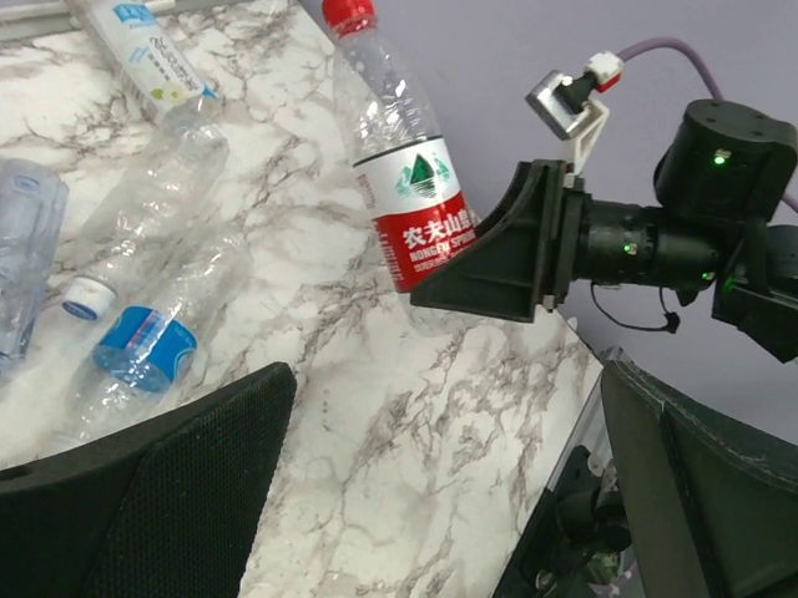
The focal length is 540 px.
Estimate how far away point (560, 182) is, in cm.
32.1
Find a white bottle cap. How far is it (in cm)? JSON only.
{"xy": [87, 295], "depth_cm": 40.4}
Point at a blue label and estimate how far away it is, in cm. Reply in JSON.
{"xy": [146, 335], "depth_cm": 40.0}
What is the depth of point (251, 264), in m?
0.55
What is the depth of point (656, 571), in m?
0.11
